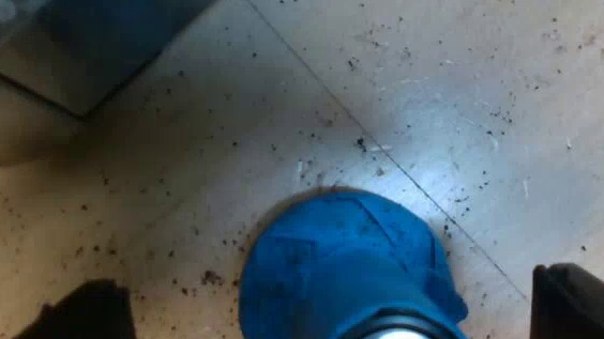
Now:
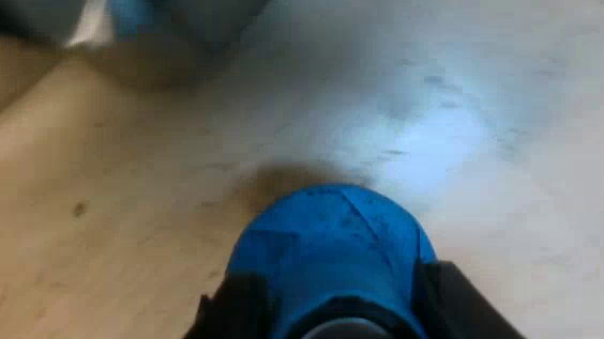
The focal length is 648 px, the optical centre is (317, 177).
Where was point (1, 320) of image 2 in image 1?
out of view
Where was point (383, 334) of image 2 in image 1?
moved
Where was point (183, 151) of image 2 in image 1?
[44, 232]
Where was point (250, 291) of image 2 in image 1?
on the gripper
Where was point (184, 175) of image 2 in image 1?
[45, 262]
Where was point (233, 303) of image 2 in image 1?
on the gripper
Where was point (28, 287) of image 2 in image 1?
out of view
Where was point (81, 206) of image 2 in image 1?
out of view
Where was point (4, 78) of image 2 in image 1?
out of view
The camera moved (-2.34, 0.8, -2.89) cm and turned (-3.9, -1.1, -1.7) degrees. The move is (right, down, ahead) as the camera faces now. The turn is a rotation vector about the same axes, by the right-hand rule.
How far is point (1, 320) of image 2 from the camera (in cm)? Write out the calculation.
Match in image 1: out of view, so can't triangulate
Depth: about 18.5 cm
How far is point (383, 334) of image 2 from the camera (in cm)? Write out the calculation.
Match in image 1: it moved, so can't triangulate
Depth: about 9.3 cm
